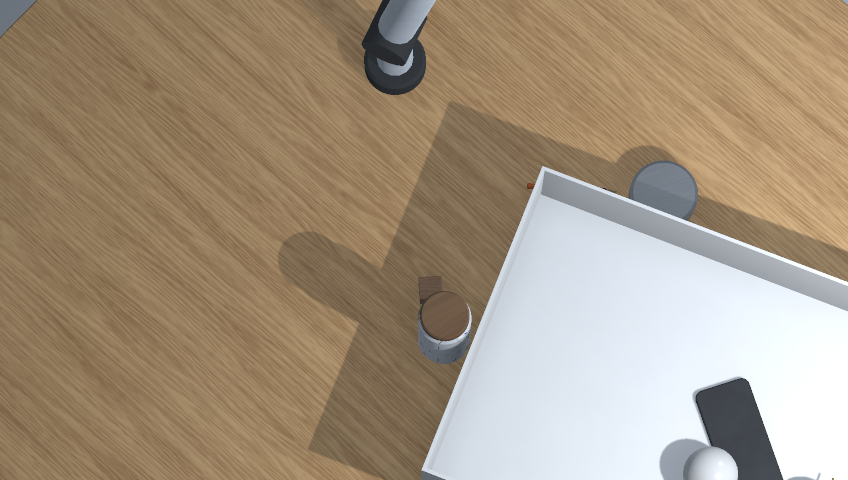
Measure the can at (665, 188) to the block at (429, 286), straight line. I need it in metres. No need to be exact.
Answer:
0.3 m
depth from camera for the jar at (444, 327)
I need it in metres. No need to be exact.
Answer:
3.6 m
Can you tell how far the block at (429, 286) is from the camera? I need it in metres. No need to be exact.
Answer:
3.8 m
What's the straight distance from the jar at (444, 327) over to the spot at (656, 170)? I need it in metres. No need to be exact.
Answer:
0.4 m
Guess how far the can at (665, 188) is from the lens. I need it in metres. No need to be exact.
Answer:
3.8 m
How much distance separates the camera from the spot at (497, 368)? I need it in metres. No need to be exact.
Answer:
3.8 m
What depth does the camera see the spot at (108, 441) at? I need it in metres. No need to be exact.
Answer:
3.7 m
